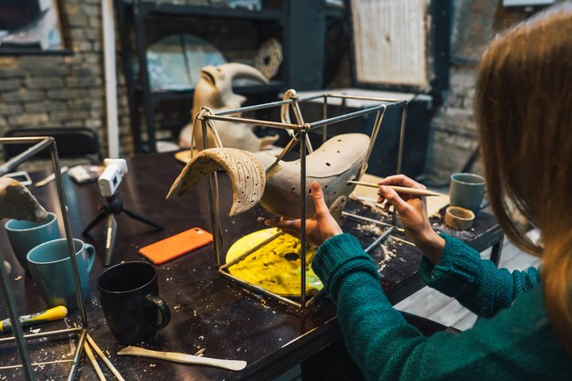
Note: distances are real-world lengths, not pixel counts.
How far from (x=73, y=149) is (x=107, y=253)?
1.26 metres

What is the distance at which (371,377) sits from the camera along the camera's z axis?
0.53 meters

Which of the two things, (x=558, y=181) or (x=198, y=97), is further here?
(x=198, y=97)

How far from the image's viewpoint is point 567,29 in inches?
16.2

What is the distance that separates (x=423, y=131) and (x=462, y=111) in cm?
37

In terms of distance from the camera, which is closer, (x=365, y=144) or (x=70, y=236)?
(x=70, y=236)

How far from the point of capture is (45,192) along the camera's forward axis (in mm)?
1239

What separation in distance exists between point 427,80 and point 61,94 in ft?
7.74

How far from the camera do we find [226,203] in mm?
1121

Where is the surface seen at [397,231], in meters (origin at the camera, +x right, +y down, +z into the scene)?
(0.27, 0.10, 0.94)

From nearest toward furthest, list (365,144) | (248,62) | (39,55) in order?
1. (365,144)
2. (39,55)
3. (248,62)

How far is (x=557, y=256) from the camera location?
1.33 feet

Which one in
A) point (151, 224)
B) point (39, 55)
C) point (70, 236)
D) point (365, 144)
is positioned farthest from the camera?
point (39, 55)

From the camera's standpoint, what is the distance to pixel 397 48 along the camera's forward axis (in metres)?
2.57

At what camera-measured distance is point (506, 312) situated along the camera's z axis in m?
0.44

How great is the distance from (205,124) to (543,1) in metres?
2.27

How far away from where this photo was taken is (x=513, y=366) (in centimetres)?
41

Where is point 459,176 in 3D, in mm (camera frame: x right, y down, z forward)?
(477, -38, 1082)

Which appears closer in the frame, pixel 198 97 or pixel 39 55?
pixel 198 97

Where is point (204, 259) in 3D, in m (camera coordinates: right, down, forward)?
(-0.17, 0.15, 0.83)

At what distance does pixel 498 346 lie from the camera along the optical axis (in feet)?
1.37

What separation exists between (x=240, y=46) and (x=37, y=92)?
147 cm

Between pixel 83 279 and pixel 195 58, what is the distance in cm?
240
